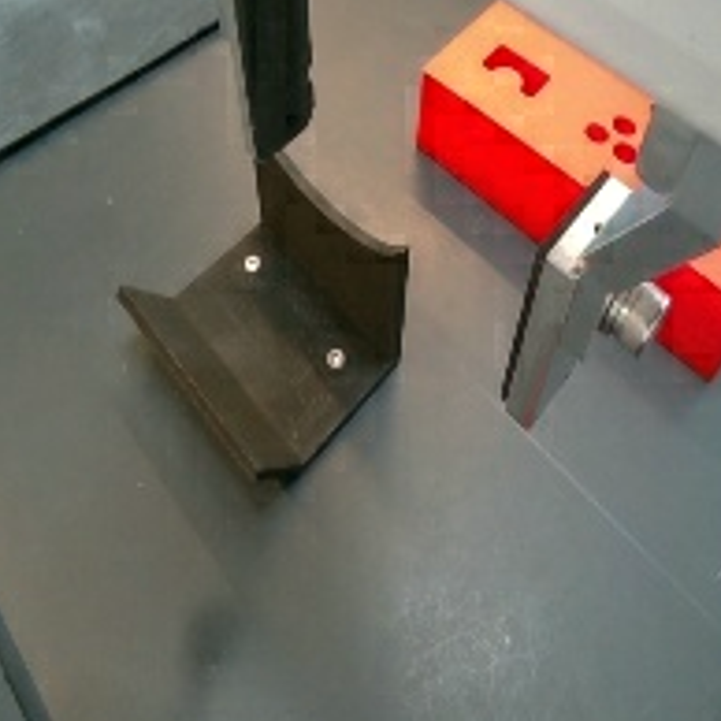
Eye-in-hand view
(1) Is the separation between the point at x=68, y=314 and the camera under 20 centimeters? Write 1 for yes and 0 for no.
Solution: 0
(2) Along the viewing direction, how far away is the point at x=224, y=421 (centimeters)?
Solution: 28.5 centimeters or so.
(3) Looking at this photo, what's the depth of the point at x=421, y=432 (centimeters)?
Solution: Somewhere near 32.4 centimeters.
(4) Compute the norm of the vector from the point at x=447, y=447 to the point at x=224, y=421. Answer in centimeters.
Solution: Looks like 12.1 centimeters.
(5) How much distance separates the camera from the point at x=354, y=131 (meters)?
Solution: 0.434 meters from the camera.
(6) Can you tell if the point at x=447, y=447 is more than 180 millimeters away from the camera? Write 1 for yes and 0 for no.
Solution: 1
